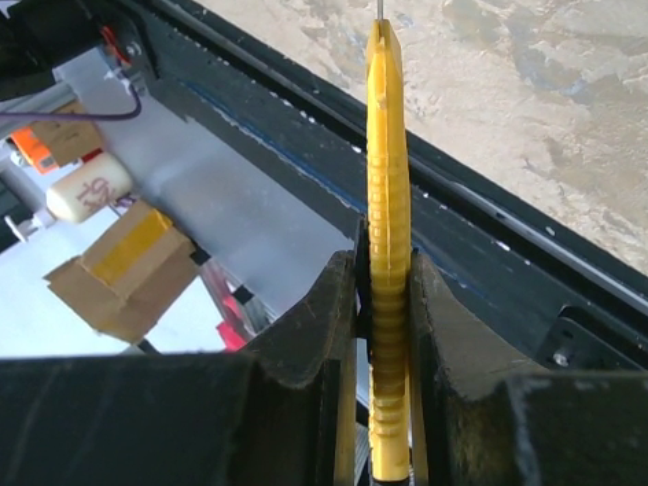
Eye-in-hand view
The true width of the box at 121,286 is 18.3 centimeters.
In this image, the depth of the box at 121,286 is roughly 81.8 centimeters.
